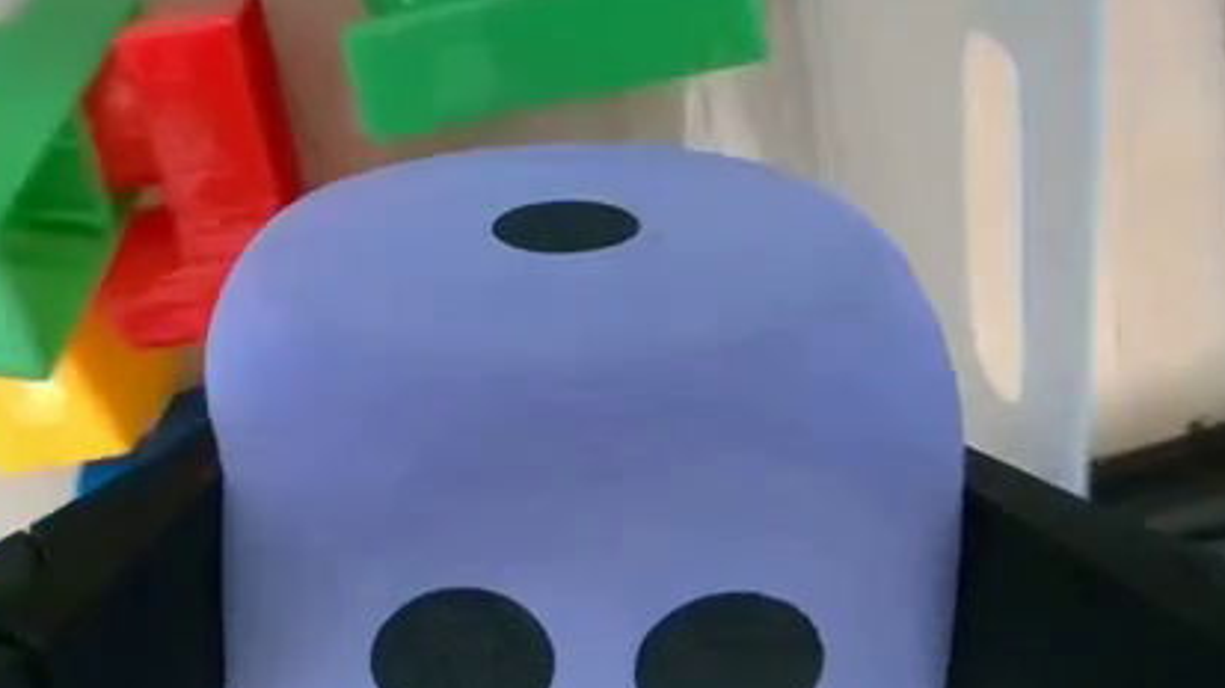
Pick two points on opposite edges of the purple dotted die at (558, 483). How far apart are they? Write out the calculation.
Real span ≈ 6.3 cm
Edge pixels: (226, 483), (959, 483)
Span in pixels = 959 − 226 = 733 px
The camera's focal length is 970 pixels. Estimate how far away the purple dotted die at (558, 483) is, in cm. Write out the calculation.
Distance from the camera = focal length × real span / span in pixels = 970 × 6.3 / 733 = 8.3 cm
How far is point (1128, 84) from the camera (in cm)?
18.2
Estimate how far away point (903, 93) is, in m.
0.185
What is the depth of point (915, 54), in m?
0.181
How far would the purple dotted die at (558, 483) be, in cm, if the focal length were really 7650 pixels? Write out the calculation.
Distance from the camera = focal length × real span / span in pixels = 7650 × 6.3 / 733 = 65.8 cm
